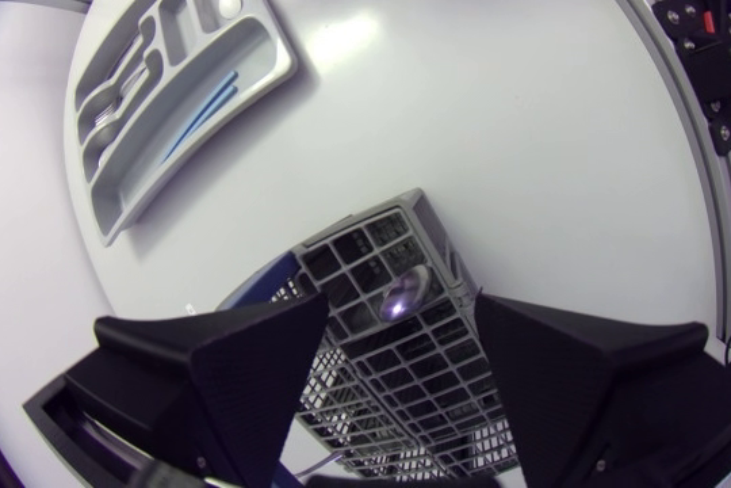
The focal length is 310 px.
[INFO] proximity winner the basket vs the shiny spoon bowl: shiny spoon bowl
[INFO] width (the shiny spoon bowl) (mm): 17
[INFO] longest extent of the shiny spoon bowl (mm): 30
